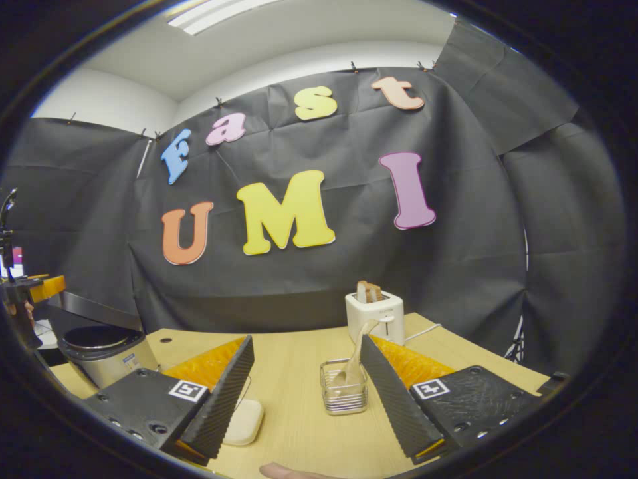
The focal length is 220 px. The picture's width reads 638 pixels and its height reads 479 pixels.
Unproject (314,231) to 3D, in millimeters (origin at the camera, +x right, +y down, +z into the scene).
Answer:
(-13, -31, 748)

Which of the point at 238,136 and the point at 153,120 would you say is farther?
the point at 153,120

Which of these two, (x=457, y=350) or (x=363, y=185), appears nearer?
(x=457, y=350)

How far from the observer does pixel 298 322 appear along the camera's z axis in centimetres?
73.0

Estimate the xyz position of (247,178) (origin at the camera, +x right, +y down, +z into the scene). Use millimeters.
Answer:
(-276, -280, 809)

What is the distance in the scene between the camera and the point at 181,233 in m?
0.827

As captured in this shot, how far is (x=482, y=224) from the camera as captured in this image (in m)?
0.647

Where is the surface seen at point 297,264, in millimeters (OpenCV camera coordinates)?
(-73, 95, 744)

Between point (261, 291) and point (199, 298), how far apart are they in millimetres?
290

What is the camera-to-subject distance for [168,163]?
0.909 m

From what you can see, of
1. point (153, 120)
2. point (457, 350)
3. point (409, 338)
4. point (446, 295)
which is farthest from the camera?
point (153, 120)

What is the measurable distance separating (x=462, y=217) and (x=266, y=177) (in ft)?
2.434

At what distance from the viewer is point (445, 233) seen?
26.78 inches

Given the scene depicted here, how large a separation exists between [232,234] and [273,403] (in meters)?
0.669

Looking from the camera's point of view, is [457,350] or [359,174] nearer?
[457,350]

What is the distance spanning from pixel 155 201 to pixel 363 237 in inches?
40.22

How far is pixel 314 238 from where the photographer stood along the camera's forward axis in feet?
2.449

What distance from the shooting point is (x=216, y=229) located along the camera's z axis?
0.802m

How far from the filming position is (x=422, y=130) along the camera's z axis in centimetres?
70.2

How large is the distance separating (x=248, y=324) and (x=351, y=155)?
0.816 m

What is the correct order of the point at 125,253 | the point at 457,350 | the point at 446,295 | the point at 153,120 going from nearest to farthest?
1. the point at 457,350
2. the point at 446,295
3. the point at 125,253
4. the point at 153,120

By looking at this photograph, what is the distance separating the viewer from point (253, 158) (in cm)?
81.5

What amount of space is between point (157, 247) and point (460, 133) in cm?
147.6
